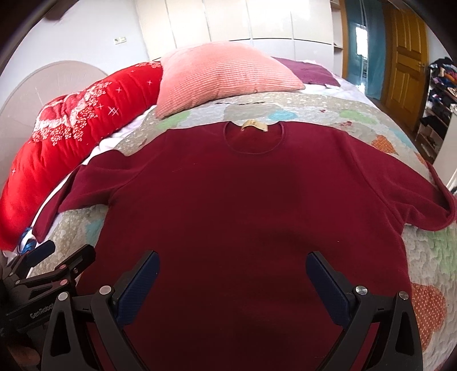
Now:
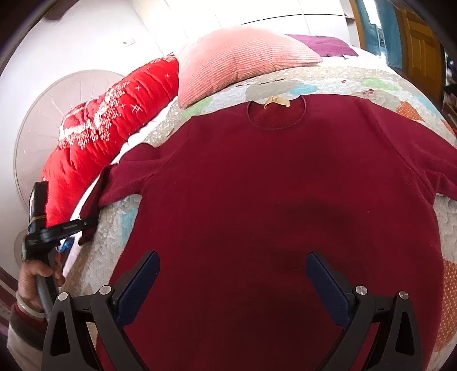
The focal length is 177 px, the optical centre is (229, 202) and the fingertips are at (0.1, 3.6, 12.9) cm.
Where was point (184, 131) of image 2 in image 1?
[158, 143]
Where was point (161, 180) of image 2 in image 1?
[129, 193]
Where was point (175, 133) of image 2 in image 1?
[148, 145]
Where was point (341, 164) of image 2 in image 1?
[313, 194]
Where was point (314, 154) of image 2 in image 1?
[287, 182]
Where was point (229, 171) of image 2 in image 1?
[201, 192]
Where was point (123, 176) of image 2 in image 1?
[90, 182]
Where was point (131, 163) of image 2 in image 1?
[99, 170]
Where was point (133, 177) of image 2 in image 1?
[101, 185]
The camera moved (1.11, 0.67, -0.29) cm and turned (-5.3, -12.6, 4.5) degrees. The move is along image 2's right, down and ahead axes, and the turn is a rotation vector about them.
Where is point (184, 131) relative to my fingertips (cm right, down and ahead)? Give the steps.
In image 1: (158, 143)
Lens distortion: too large to triangulate
Depth by eye ~ 29.7 cm
Right of the camera ~ -8.1 cm
Down from the camera ~ -13.1 cm
From the fingertips = (right, down, depth) - fingertips = (-8.1, -13.1, 29.7) - (0.1, 3.6, 12.9) = (-8.2, -16.7, 16.8) cm
Would closing now pinch that exact spot? no
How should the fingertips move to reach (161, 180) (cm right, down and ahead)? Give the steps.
In image 1: (129, 193)
Lens distortion: too large to triangulate
Depth by eye ~ 23.8 cm
Right of the camera ~ -9.7 cm
Down from the camera ~ -3.1 cm
From the fingertips = (right, down, depth) - fingertips = (-9.7, -3.1, 23.8) - (0.1, 3.6, 12.9) = (-9.8, -6.7, 10.9) cm
Would closing now pinch that exact spot? no
